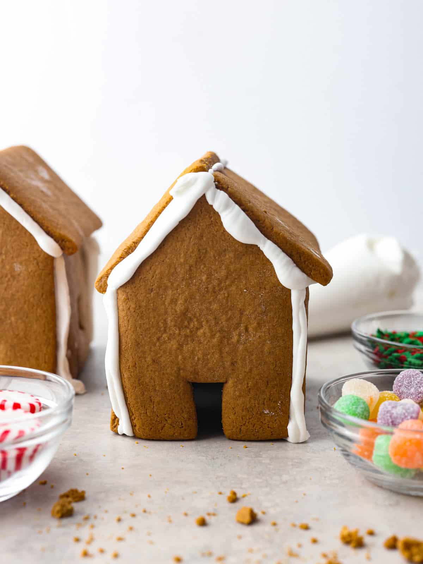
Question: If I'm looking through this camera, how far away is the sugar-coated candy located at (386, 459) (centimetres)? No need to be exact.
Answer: roughly 51 cm

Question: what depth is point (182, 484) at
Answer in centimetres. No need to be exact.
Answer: roughly 54 cm

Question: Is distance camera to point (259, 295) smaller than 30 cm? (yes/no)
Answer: no

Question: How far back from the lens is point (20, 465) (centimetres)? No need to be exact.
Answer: roughly 50 cm

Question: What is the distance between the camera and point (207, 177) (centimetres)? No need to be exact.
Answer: roughly 55 cm

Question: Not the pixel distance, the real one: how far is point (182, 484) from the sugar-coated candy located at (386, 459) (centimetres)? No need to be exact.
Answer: roughly 11 cm

